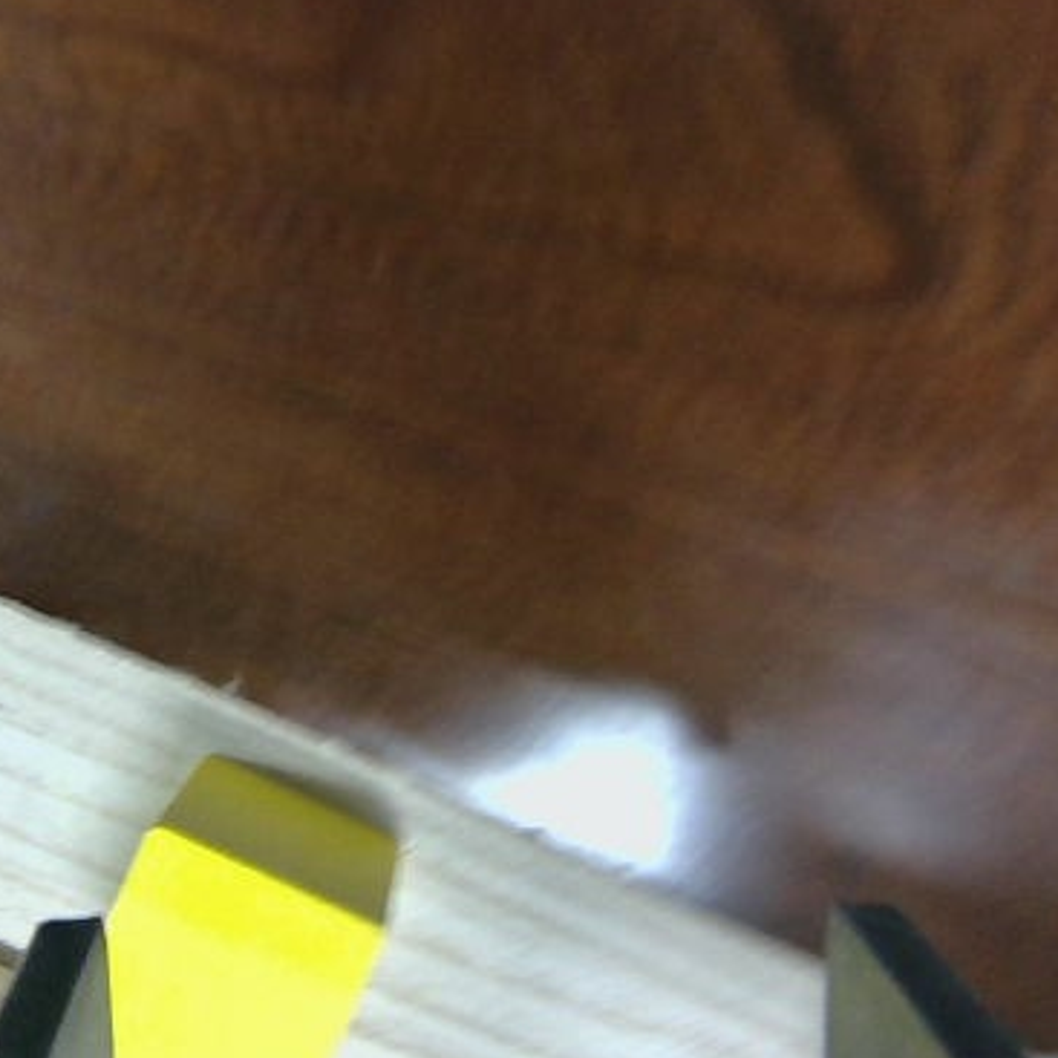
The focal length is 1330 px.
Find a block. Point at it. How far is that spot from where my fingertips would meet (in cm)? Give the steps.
Where the fingertips would meet: at (459, 953), depth ~ 16.0 cm
Block: at (249, 915), depth ~ 26.5 cm
Forward = object depth - fingertip depth = 26.5 - 16.0 = 10.5 cm
Right of the fingertips ~ -3.4 cm
Down from the fingertips ~ 3.0 cm
Total distance = sqrt(forward**2 + right**2 + down**2) = sqrt(10.5**2 + (-3.4)**2 + 3.0**2) = 11.4 cm
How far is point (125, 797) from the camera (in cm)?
31.5
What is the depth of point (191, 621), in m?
0.213
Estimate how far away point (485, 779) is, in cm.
21.1
